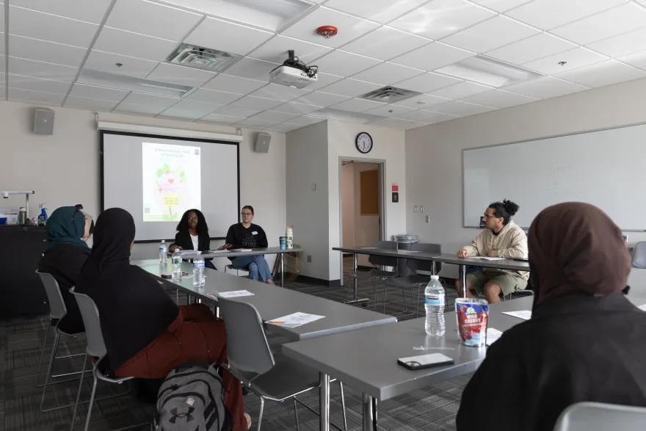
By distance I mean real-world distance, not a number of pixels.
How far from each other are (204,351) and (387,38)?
113 inches

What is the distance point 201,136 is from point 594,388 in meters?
6.51

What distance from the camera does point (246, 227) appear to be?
5941 millimetres

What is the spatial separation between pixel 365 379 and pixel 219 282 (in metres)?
1.98

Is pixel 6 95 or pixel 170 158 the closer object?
pixel 6 95

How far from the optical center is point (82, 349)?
3.75m

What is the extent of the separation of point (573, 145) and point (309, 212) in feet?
12.3

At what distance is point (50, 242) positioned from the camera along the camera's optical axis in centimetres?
315

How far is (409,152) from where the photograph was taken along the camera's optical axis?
759 centimetres

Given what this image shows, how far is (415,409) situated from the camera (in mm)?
2551

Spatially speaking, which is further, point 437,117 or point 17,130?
point 437,117

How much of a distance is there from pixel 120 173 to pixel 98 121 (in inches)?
28.8

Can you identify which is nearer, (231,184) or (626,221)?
(626,221)

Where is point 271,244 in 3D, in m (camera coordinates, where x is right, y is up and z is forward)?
(-0.86, -0.48, 7.58)

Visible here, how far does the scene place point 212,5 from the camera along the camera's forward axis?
320cm

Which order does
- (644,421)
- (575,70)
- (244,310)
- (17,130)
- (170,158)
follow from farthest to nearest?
(170,158) > (17,130) > (575,70) > (244,310) > (644,421)

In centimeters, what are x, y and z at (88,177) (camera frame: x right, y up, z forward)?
(-312, 51, 598)

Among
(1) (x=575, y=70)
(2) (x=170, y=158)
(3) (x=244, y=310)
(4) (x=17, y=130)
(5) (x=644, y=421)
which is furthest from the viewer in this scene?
(2) (x=170, y=158)

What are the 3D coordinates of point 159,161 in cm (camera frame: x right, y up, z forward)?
(-235, 78, 647)

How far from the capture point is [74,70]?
4.44 metres

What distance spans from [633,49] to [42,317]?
255 inches

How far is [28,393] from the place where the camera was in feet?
9.28

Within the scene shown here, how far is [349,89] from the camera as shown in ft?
17.1
